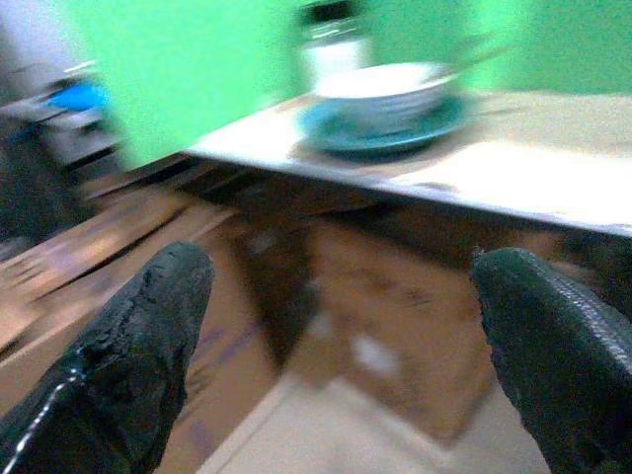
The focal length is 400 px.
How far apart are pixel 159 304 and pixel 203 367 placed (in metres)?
0.804

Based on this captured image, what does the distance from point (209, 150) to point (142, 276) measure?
21.52 inches

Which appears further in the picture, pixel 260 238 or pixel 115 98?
pixel 260 238

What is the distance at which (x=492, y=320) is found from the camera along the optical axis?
0.298ft

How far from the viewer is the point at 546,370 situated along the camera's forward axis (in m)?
0.072

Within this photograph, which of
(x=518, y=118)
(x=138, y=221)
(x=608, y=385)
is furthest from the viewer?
(x=138, y=221)

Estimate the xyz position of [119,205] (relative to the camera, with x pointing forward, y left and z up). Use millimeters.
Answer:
(896, 439, 60)

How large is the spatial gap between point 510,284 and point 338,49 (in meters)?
0.630

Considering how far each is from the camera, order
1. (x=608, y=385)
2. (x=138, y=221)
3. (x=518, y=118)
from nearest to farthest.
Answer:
1. (x=608, y=385)
2. (x=518, y=118)
3. (x=138, y=221)

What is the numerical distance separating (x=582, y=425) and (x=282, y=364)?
1.007m

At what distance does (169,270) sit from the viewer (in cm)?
7.8

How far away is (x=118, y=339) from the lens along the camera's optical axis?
2.46 inches

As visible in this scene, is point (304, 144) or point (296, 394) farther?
point (296, 394)

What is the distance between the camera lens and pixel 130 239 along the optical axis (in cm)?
80.4

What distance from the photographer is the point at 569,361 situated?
0.217 ft

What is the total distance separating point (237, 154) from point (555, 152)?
0.385 m

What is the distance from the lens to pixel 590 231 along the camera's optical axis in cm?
31.2

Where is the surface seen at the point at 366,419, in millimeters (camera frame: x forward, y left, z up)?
(903, -114, -420)

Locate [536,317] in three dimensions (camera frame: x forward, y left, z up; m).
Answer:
(0.074, -0.041, -0.016)

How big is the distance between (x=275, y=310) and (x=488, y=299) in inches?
35.03

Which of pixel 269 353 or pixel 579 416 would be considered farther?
pixel 269 353

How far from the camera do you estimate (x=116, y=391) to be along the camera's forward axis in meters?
0.061

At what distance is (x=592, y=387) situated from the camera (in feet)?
0.201
